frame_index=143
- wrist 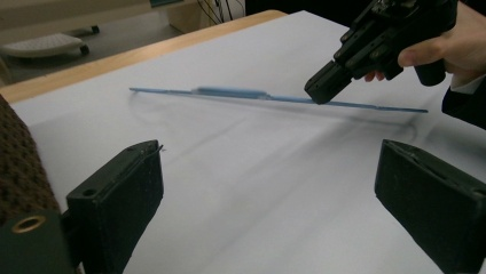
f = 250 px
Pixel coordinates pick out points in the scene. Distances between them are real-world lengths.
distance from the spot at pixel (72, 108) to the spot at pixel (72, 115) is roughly 16 millimeters
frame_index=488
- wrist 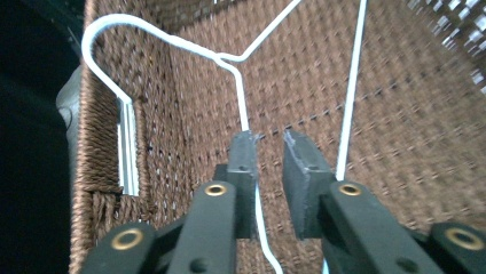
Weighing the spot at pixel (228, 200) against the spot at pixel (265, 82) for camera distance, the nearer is the spot at pixel (228, 200).
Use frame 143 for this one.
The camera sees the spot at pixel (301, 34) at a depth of 524 millimeters.
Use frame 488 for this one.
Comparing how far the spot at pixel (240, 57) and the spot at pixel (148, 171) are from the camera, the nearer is the spot at pixel (148, 171).
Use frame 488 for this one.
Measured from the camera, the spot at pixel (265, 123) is 238 millimeters away.
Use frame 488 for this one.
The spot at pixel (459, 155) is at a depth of 180 millimeters.
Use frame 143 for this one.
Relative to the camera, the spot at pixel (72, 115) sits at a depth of 325 millimeters.
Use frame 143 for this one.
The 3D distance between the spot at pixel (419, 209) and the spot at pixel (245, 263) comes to 162 millimeters.
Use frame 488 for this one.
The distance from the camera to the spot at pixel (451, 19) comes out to 205 millimeters.
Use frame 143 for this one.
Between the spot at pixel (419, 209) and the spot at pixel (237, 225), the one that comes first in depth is the spot at pixel (419, 209).
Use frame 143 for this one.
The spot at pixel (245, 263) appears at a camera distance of 204 millimeters.
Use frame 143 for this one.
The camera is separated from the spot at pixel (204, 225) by 226 millimeters.
